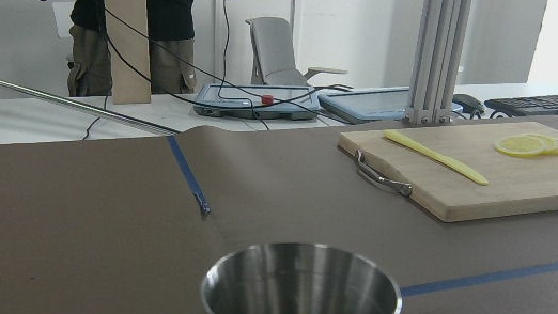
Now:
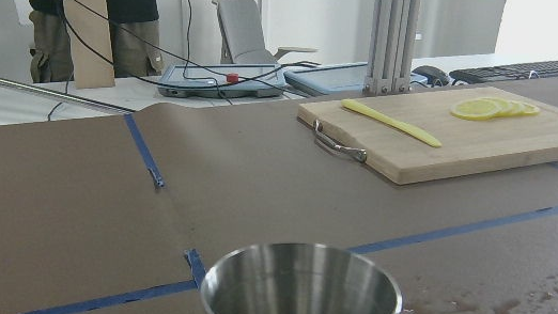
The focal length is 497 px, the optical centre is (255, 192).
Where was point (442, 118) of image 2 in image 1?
[486, 153]
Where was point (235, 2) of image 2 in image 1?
[269, 22]
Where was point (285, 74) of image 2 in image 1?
[319, 97]
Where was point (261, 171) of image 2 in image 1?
[305, 201]
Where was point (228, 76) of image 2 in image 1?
[263, 97]
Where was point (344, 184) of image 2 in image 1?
[390, 219]
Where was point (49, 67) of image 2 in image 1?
[86, 81]
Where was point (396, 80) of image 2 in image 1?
[436, 111]
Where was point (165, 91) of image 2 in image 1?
[200, 110]
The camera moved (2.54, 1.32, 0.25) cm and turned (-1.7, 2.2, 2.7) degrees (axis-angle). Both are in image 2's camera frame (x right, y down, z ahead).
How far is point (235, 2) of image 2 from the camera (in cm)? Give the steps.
Match in image 1: (269, 22)
Lens distortion: small
Corrected for the turn = (269, 22) rotated by (1.7, -2.2, -2.7) degrees = (242, 5)
Disparity in x = 242 - 235 = 7 px, too small to triangulate
Estimated depth ~ 214.9 cm
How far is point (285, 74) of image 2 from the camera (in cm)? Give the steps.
Match in image 1: (319, 97)
Lens distortion: small
Corrected for the turn = (319, 97) rotated by (1.7, -2.2, -2.7) degrees = (295, 80)
Disparity in x = 295 - 285 = 10 px
Pixels from centre = 295 - 255 = 40 px
Depth = (focal length * move right - pixels from centre * move ahead) / disparity = (497 * 2.54 - 40 * 0.25) / 10 = (1262.38 - 10) / 10 = 1252.38 / 10 = 125.2 cm
